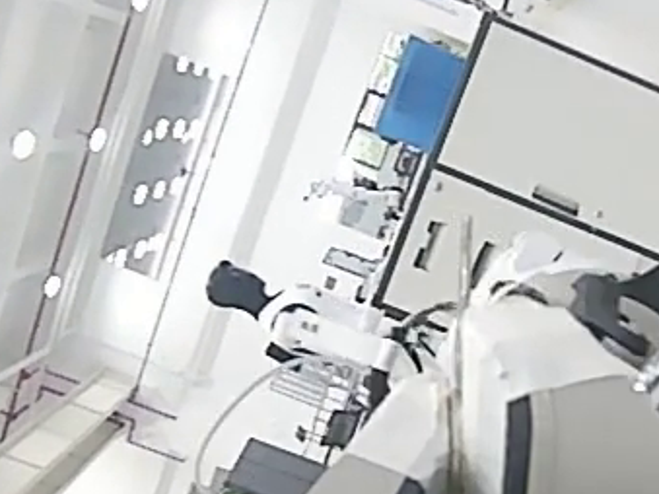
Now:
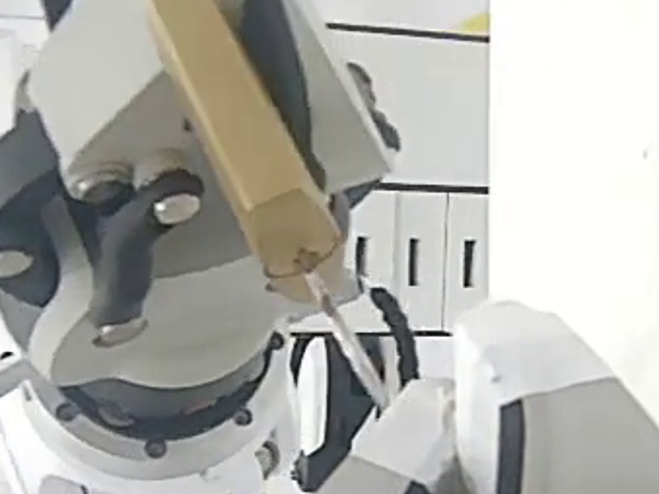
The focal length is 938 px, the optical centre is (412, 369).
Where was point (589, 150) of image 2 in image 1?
out of view
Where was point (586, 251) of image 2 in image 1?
out of view
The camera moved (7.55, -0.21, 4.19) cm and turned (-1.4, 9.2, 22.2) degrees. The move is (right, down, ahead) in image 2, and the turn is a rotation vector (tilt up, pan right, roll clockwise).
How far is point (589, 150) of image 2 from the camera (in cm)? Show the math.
In image 1: out of view, so can't triangulate
Estimated depth ≈ 45.3 cm
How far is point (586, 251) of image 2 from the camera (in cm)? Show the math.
In image 1: out of view, so can't triangulate
Estimated depth ≈ 46.3 cm
